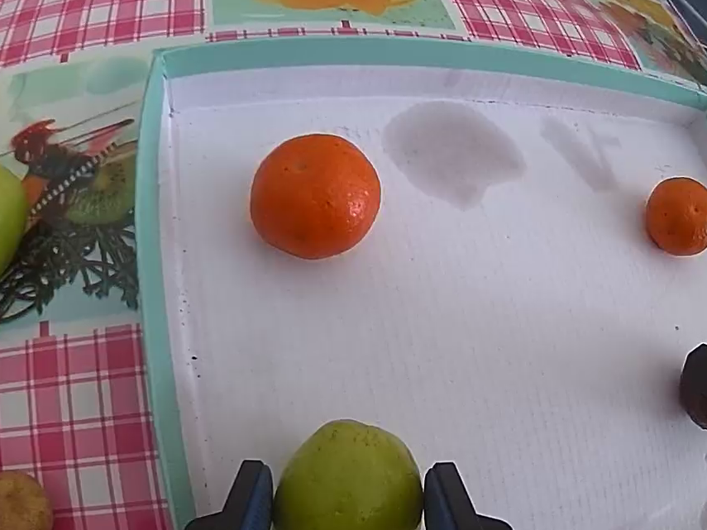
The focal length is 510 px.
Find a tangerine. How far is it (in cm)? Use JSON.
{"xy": [317, 189], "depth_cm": 13.6}
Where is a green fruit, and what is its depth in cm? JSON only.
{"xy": [349, 499], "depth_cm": 10.7}
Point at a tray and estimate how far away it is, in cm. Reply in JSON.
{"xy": [514, 327], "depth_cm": 17.2}
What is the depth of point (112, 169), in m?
0.163
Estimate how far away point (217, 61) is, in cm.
15.4
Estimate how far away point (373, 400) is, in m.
0.156
